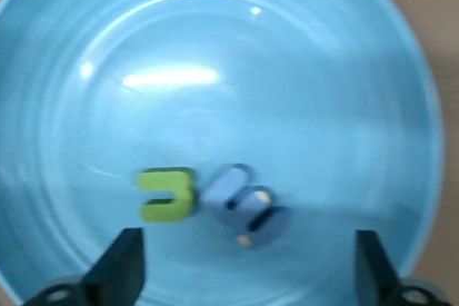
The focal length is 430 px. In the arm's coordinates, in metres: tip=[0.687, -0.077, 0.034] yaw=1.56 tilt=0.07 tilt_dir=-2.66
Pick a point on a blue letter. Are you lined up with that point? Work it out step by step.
Blue letter: pixel (247, 207)
Where the gripper would land: (254, 236)
Error right in the image ≈ -0.003 m
Error up in the image ≈ 0.013 m
Image right, in the arm's axes = (cos(yaw), sin(yaw)) = (cos(1.56), sin(1.56)) = (0.011, 1.000)
Image up, in the arm's axes = (-sin(yaw), cos(yaw)) = (-1.000, 0.011)
Move = error right × image right + error up × image up = -0.003 × (0.011, 1.000) + 0.013 × (-1.000, 0.011) = (-0.013, -0.003) m
New position = tip + move = (0.687, -0.077) + (-0.013, -0.003) = (0.674, -0.080) m
Length of the move = √((-0.013)² + (-0.003)²) = 0.013 m
Lined up (within 0.02 m)? 0.013 < 0.02, so yes
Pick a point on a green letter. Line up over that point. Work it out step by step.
Green letter: pixel (167, 196)
Where the gripper would land: (254, 236)
Error right in the image ≈ -0.039 m
Error up in the image ≈ 0.018 m
Image right, in the arm's axes = (cos(yaw), sin(yaw)) = (cos(1.56), sin(1.56)) = (0.011, 1.000)
Image up, in the arm's axes = (-sin(yaw), cos(yaw)) = (-1.000, 0.011)
Move = error right × image right + error up × image up = -0.039 × (0.011, 1.000) + 0.018 × (-1.000, 0.011) = (-0.018, -0.039) m
New position = tip + move = (0.687, -0.077) + (-0.018, -0.039) = (0.669, -0.116) m
Length of the move = √((-0.018)² + (-0.039)²) = 0.043 m
Lined up to begin with (within 0.02 m)? 0.043 ≥ 0.02, so no
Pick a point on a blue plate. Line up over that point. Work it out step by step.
Blue plate: pixel (196, 26)
Where the gripper would land: (254, 236)
Error right in the image ≈ -0.024 m
Error up in the image ≈ 0.093 m
Image right, in the arm's axes = (cos(yaw), sin(yaw)) = (cos(1.56), sin(1.56)) = (0.011, 1.000)
Image up, in the arm's axes = (-sin(yaw), cos(yaw)) = (-1.000, 0.011)
Move = error right × image right + error up × image up = -0.024 × (0.011, 1.000) + 0.093 × (-1.000, 0.011) = (-0.093, -0.023) m
New position = tip + move = (0.687, -0.077) + (-0.093, -0.023) = (0.594, -0.100) m
Length of the move = √((-0.093)² + (-0.023)²) = 0.096 m
Lined up to begin with (within 0.02 m)? 0.096 ≥ 0.02, so no
